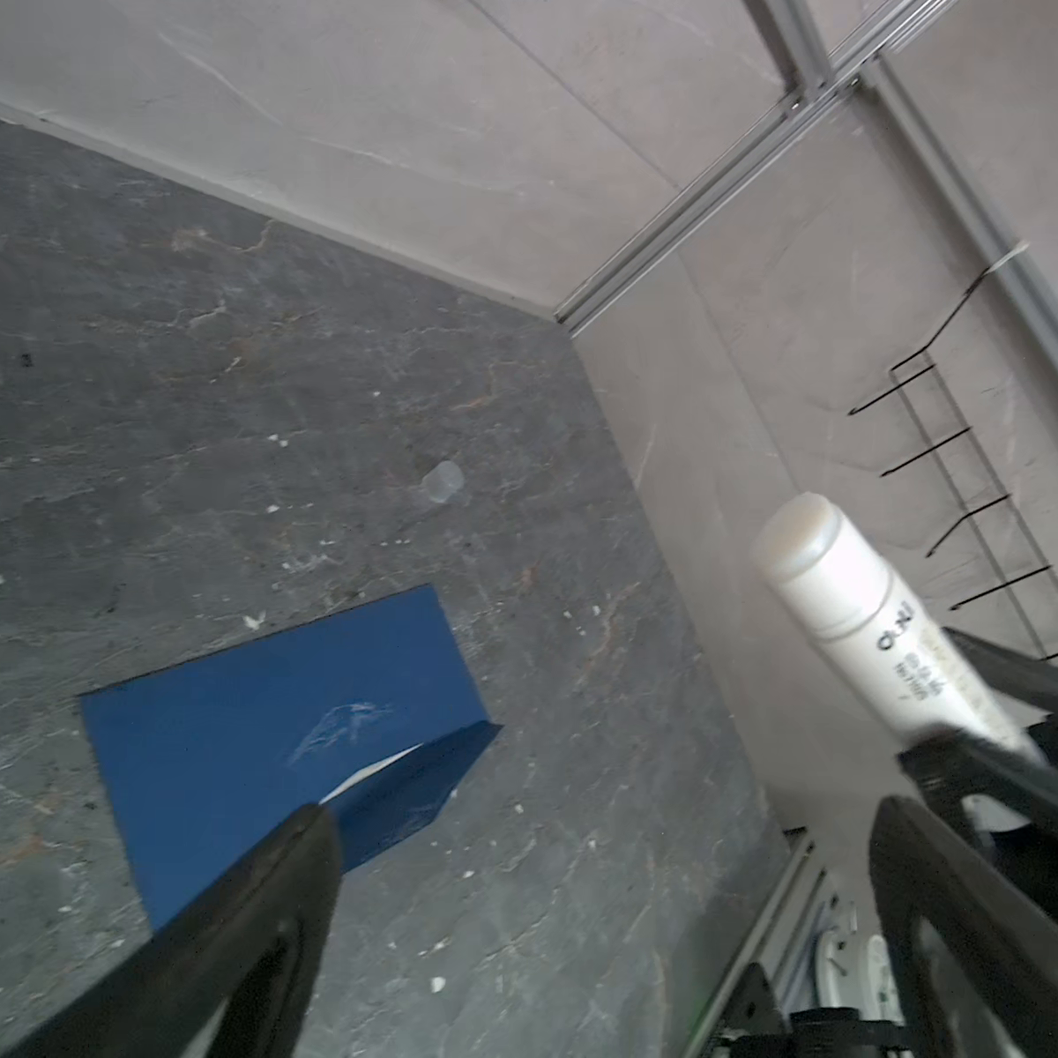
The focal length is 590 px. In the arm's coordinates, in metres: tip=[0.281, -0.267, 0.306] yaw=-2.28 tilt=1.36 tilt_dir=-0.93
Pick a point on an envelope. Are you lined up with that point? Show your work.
Envelope: pixel (273, 724)
Spot straight below the gripper: (60, 1037)
Error right in the image ≈ 0.031 m
Error up in the image ≈ 0.130 m
Image right, in the arm's axes = (cos(yaw), sin(yaw)) = (cos(-2.28), sin(-2.28)) = (-0.651, -0.759)
Image up, in the arm's axes = (-sin(yaw), cos(yaw)) = (0.759, -0.651)
Move = error right × image right + error up × image up = 0.031 × (-0.651, -0.759) + 0.130 × (0.759, -0.651) = (0.078, -0.108) m
Target = tip + move = (0.281, -0.267) + (0.078, -0.108) = (0.359, -0.375) m
Distance to move = √(0.078² + (-0.108)²) = 0.133 m
Lined up (within 0.02 m)? 0.133 ≥ 0.02, so no
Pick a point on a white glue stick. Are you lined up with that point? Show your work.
White glue stick: pixel (851, 605)
Spot straight below the gripper: (60, 1037)
Error right in the image ≈ 0.037 m
Error up in the image ≈ 0.043 m
Image right, in the arm's axes = (cos(yaw), sin(yaw)) = (cos(-2.28), sin(-2.28)) = (-0.651, -0.759)
Image up, in the arm's axes = (-sin(yaw), cos(yaw)) = (0.759, -0.651)
Move = error right × image right + error up × image up = 0.037 × (-0.651, -0.759) + 0.043 × (0.759, -0.651) = (0.009, -0.056) m
Target = tip + move = (0.281, -0.267) + (0.009, -0.056) = (0.290, -0.323) m
Distance to move = √(0.009² + (-0.056)²) = 0.057 m
Lined up (within 0.02 m)? 0.057 ≥ 0.02, so no
